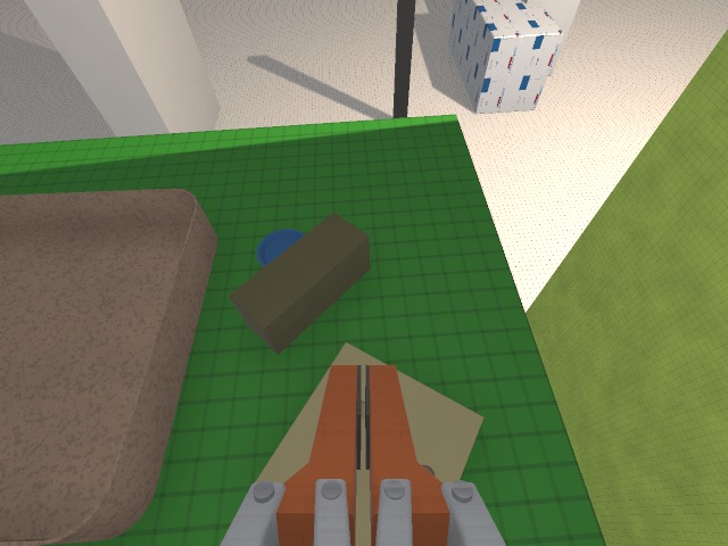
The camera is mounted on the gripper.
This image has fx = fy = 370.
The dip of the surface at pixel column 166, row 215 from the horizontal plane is 90°.
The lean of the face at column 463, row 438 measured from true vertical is 90°.
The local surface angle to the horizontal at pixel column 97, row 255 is 0°.
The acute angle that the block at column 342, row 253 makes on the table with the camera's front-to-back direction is 45°.
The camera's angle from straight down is 34°.
